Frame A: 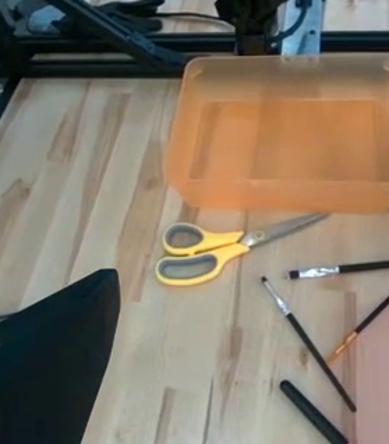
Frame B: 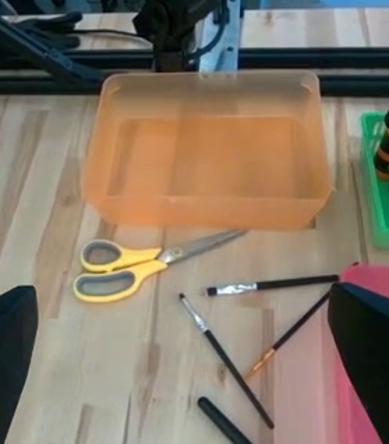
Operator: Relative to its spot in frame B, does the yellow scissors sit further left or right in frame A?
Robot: right
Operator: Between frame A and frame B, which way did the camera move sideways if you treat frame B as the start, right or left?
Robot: left
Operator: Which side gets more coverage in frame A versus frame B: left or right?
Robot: left
